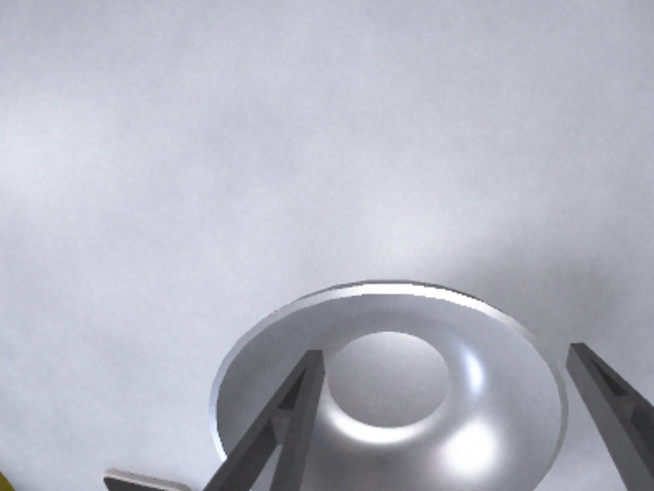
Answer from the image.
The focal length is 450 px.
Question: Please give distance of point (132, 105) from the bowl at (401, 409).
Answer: 189 mm

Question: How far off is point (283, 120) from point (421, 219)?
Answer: 69 mm

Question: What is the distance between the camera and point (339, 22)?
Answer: 157 mm

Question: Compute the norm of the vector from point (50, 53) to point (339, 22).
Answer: 142 mm

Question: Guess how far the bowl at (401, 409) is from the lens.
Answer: 207 mm

